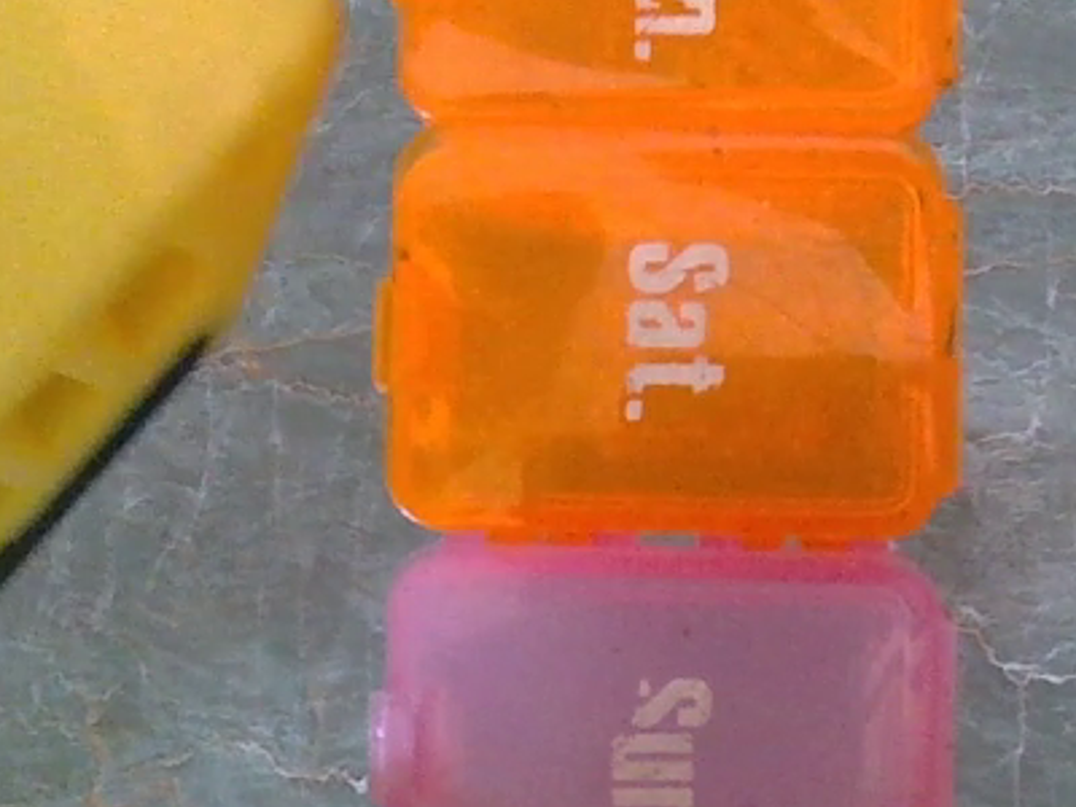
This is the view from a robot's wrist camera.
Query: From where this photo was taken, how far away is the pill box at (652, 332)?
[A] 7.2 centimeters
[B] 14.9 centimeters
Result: [A] 7.2 centimeters
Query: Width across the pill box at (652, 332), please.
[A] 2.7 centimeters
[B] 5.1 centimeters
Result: [A] 2.7 centimeters
